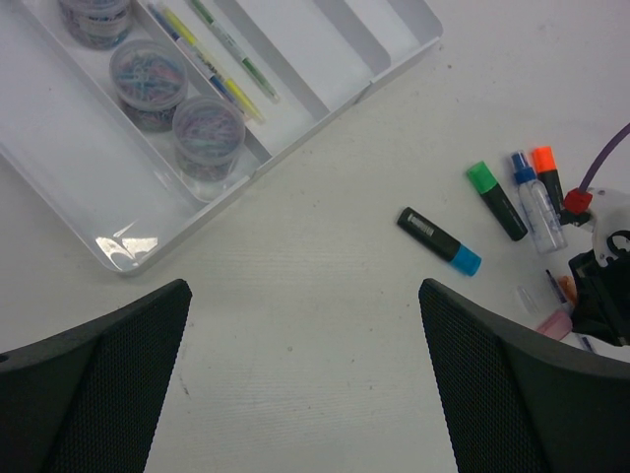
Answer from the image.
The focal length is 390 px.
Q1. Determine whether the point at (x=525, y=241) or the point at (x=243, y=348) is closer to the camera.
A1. the point at (x=243, y=348)

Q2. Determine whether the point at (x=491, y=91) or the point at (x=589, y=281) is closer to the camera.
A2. the point at (x=589, y=281)

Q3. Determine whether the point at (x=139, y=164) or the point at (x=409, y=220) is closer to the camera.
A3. the point at (x=139, y=164)

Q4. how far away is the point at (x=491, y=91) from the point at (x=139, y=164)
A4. 442 mm

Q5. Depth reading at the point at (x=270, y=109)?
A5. 395 mm

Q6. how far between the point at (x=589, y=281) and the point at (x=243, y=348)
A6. 348 mm

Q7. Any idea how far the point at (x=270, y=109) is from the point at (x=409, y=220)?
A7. 187 mm

